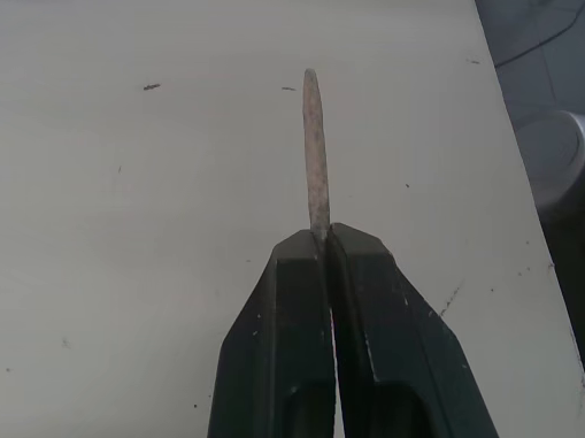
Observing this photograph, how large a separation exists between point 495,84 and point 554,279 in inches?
3.97

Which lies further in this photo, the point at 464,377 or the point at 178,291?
the point at 178,291

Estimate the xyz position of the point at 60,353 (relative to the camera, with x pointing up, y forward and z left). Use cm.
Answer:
(-4.3, 14.4, 7.5)

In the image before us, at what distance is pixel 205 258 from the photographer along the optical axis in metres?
0.160

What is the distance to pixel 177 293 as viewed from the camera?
0.504 ft

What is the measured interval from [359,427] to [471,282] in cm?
11.4

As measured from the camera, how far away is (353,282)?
7.2 cm

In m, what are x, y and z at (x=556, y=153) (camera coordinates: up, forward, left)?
(0.053, 0.363, -0.212)

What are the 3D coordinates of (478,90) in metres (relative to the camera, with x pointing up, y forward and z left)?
(0.062, 0.215, -0.089)

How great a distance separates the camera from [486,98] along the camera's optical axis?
0.697ft

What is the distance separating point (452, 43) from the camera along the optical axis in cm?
23.1

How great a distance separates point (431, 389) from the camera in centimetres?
6.0

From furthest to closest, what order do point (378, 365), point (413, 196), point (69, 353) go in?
point (413, 196) > point (69, 353) > point (378, 365)

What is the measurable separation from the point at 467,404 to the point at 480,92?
7.40 inches

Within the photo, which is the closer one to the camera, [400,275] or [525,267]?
[400,275]

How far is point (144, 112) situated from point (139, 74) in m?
0.025

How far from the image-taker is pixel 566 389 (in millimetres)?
150

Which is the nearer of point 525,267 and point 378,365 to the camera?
point 378,365

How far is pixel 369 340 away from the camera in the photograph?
0.209ft

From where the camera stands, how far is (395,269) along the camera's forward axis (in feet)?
0.248

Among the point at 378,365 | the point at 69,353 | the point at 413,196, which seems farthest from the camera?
the point at 413,196

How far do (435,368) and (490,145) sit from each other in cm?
16.0
